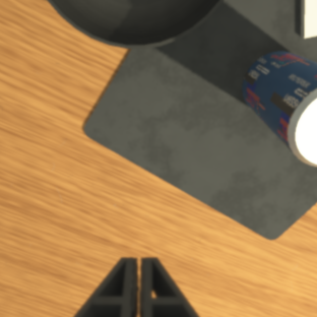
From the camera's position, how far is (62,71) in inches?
12.25

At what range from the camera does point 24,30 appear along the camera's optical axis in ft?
0.955

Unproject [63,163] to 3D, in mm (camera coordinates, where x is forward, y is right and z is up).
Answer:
(362, -113, -5)

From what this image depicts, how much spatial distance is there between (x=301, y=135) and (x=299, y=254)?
0.287 metres

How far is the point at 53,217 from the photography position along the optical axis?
1.307 feet

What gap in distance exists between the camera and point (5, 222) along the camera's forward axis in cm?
40.0

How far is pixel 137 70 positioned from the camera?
311mm

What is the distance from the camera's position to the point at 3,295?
46.5cm

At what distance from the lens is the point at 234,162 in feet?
1.202

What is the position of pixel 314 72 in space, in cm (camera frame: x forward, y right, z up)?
(22.7, 11.3, 6.3)

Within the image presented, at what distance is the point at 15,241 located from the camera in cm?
41.6

